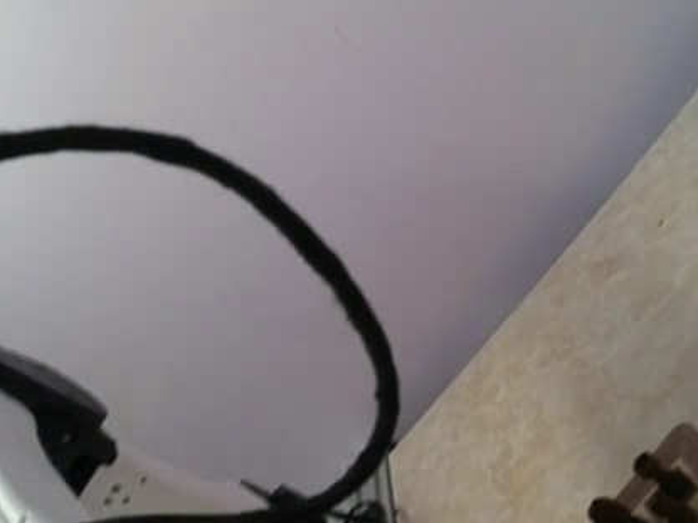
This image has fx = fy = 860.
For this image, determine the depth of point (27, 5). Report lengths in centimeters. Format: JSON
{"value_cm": 77.7}

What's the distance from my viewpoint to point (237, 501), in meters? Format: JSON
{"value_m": 0.632}

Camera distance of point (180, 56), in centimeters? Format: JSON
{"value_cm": 80.4}

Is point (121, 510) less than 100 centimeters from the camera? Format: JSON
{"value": true}

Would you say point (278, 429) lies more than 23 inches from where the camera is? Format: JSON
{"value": true}

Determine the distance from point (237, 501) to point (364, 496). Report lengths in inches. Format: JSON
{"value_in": 11.2}

